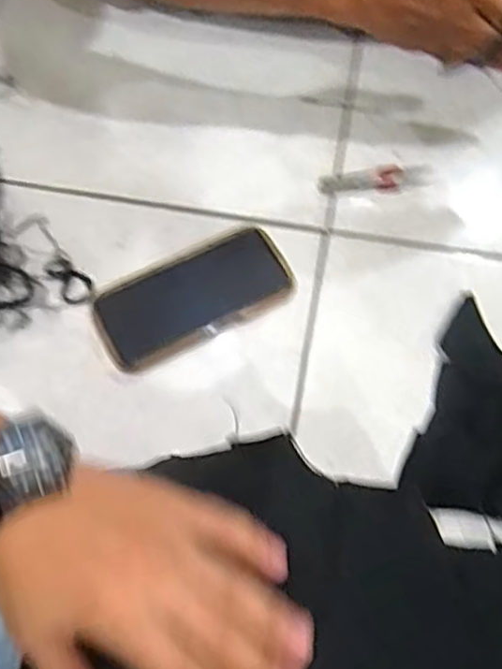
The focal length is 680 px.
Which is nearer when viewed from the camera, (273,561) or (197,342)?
(273,561)

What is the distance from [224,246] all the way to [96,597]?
362 millimetres

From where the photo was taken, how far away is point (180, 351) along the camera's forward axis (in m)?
0.58

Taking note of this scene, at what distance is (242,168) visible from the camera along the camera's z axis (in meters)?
0.65

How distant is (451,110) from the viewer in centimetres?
68.7

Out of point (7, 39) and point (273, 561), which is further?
point (7, 39)

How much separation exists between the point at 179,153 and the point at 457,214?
0.28 metres

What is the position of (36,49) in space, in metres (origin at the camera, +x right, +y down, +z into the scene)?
(-0.223, -0.298, 0.726)

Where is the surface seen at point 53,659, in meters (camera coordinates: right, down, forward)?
(-0.092, 0.153, 0.321)

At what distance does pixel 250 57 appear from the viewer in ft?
2.33

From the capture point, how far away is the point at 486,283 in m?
0.60

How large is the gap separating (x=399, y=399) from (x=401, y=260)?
0.14 meters

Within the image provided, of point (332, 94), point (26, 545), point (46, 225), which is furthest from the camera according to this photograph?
point (332, 94)

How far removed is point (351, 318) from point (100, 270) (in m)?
0.23

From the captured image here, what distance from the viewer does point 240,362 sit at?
0.58 metres

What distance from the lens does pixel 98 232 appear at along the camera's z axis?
2.066 ft

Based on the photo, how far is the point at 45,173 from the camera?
66.1 centimetres

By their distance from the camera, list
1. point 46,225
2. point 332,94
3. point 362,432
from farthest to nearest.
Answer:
1. point 332,94
2. point 46,225
3. point 362,432

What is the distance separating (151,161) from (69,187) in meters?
0.08

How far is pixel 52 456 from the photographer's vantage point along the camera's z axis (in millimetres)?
342

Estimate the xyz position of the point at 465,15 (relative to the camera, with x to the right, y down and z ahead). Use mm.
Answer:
(160, -239, 506)

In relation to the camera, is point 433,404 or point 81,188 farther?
point 81,188

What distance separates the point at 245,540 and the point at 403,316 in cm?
30.1
